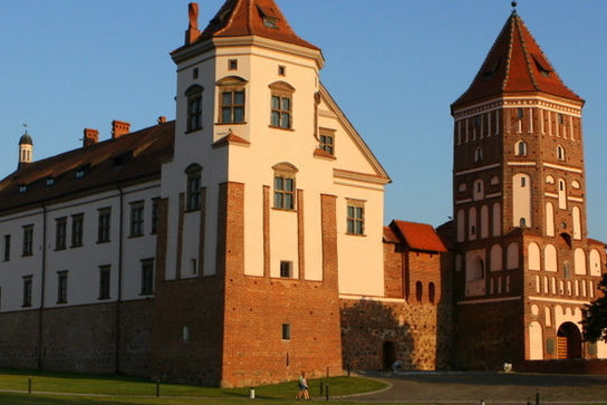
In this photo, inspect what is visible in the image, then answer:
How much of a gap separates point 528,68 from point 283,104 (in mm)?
25794

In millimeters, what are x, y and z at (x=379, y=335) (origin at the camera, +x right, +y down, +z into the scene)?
(4378, 7604, 59736)

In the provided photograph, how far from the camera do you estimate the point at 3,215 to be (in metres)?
66.9

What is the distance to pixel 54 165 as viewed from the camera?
70.9 meters

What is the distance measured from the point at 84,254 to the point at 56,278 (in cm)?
315

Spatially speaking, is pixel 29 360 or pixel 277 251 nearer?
pixel 277 251

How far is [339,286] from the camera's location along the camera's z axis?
57141 millimetres

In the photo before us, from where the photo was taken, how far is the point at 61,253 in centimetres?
6081

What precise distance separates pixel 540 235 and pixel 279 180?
23875mm

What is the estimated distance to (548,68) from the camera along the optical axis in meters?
71.4

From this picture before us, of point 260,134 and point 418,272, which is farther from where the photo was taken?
point 418,272

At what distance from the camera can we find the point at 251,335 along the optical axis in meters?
46.3

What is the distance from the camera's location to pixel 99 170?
6152cm

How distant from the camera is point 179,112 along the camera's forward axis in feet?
167

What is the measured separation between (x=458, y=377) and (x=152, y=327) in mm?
15693

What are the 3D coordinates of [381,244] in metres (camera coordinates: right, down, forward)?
(4.38, 2.39, 58.95)

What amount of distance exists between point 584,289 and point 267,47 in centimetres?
3018

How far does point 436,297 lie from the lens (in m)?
66.6

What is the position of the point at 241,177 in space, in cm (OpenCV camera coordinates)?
(-281, -111, 4744)

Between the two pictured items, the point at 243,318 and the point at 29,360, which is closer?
the point at 243,318

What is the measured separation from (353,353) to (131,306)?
496 inches
